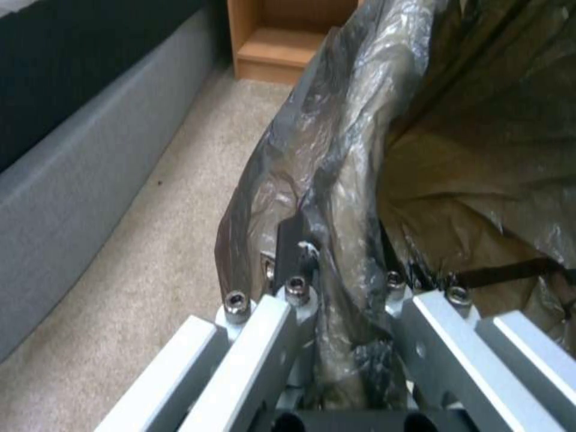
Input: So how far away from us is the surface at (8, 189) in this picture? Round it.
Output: I'd estimate 15 in.
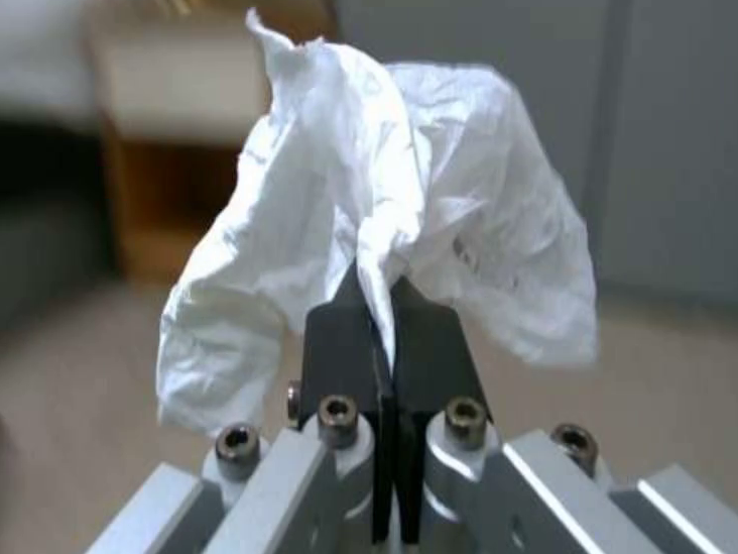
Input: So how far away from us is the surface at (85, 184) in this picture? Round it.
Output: I'd estimate 38 in.
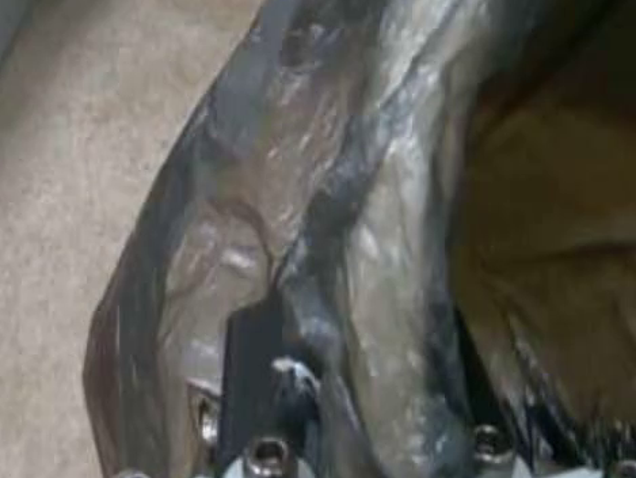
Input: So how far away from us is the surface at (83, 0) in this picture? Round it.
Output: I'd estimate 32 in.
